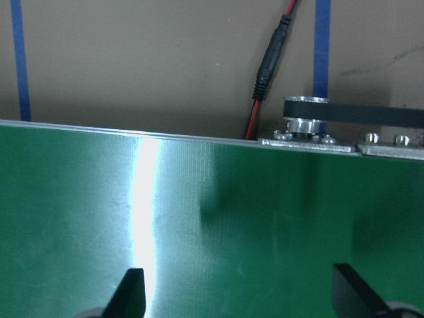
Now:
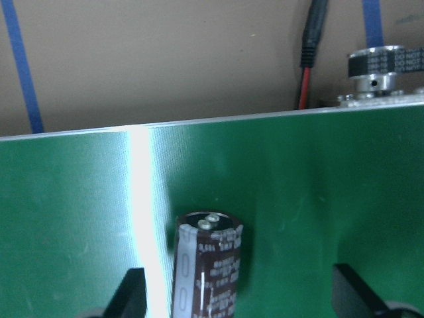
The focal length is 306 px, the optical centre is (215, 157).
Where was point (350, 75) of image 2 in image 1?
[283, 115]
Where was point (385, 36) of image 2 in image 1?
[329, 83]
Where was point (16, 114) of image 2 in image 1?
[9, 98]
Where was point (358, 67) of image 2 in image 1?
[289, 110]
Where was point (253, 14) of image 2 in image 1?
[220, 46]
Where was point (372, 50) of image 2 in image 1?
[302, 98]
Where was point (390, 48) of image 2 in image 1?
[317, 99]
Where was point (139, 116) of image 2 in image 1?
[112, 117]
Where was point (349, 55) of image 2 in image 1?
[285, 99]
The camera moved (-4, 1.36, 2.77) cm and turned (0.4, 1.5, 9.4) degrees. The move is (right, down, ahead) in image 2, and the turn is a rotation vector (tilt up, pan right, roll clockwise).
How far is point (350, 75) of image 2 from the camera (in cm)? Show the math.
In image 1: (283, 115)
Lens distortion: small
With the camera's turn undone = (283, 115) rotated by (-0.4, -1.5, -9.4) degrees = (267, 108)
Parallax in x = 267 - 350 = -83 px
Pixels from centre = 267 - 215 = 52 px
Depth = (focal length × move right - pixels from centre × move ahead) / parallax = (306 × (-4) - 52 × 2.77) / (-83) = (-1224 - 144.04) / (-83) = -1368.04 / (-83) = 16.5 cm
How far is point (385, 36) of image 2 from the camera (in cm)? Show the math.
In image 1: (329, 83)
Lens distortion: small
With the camera's turn undone = (329, 83) rotated by (-0.4, -1.5, -9.4) degrees = (307, 69)
Parallax in x = 307 - 385 = -78 px
Pixels from centre = 307 - 215 = 92 px
Depth = (focal length × move right - pixels from centre × move ahead) / parallax = (306 × (-4) - 92 × 2.77) / (-78) = (-1224 - 254.84) / (-78) = -1478.84 / (-78) = 19.0 cm
